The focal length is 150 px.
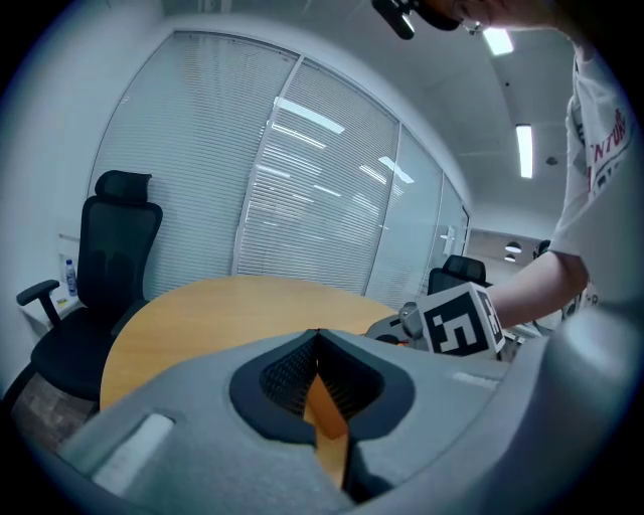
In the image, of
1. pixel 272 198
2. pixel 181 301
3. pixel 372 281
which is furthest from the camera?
pixel 372 281

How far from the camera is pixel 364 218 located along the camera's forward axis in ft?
3.958

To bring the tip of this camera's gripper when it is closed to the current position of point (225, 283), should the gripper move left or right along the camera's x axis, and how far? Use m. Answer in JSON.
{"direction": "left", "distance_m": 0.422}

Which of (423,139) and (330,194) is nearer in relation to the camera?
(330,194)

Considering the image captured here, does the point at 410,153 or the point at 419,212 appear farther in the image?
the point at 419,212

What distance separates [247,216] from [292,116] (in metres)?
0.736

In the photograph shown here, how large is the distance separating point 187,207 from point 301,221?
688 millimetres

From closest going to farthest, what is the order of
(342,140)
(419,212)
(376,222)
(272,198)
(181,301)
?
(181,301) < (272,198) < (342,140) < (376,222) < (419,212)

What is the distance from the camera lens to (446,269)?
1048 mm

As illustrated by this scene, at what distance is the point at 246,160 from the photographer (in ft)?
2.462

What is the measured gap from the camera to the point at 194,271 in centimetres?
75.0

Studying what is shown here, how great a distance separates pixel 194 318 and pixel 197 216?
65.2 cm

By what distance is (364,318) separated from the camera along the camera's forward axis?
0.586 metres

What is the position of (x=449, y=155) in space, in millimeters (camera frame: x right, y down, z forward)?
(2117, -1657, 1783)

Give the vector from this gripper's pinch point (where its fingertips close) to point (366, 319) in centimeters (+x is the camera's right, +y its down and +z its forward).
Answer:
(17.9, 20.8, 46.9)

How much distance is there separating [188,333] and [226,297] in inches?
8.91

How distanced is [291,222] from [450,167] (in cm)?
277.5

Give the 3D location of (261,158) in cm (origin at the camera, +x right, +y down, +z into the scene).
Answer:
(-35.2, -57.4, 77.3)

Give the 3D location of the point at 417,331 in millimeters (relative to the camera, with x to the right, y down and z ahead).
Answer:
(102, 81, 136)

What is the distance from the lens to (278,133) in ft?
2.555

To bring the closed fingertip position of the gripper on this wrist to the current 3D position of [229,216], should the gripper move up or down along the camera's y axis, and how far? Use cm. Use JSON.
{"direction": "up", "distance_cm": 27.8}

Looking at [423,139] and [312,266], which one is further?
[423,139]

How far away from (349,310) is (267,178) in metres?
0.852

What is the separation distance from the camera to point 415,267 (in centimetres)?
171.6

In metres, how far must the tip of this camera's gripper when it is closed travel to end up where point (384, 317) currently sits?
0.635

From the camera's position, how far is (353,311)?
2.086 ft

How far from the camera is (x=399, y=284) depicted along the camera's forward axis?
1631 millimetres
